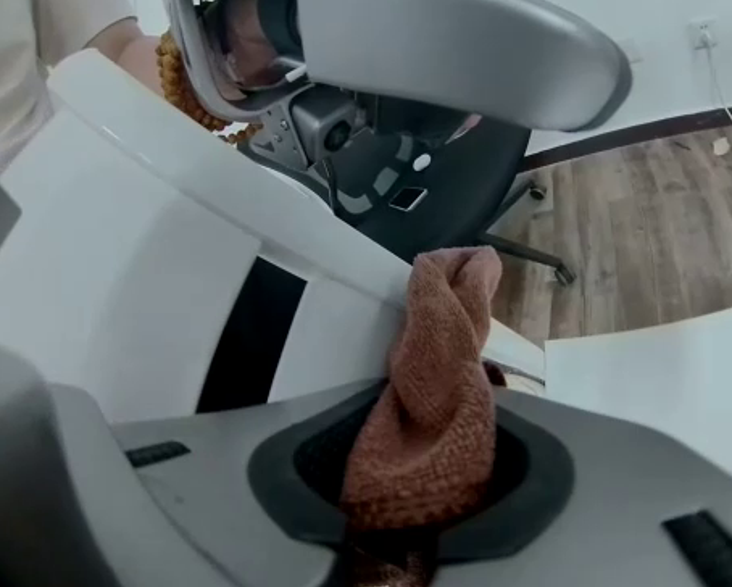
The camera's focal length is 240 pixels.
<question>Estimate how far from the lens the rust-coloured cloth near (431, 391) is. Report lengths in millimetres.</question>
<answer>85 mm</answer>
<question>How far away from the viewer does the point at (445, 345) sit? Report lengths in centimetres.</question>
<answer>8.8 cm</answer>
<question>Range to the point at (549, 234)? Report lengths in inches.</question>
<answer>27.9 in</answer>
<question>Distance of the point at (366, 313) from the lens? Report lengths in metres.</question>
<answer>0.118 m</answer>
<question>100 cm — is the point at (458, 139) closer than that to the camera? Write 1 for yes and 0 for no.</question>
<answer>1</answer>
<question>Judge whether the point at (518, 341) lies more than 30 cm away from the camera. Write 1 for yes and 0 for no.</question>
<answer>0</answer>
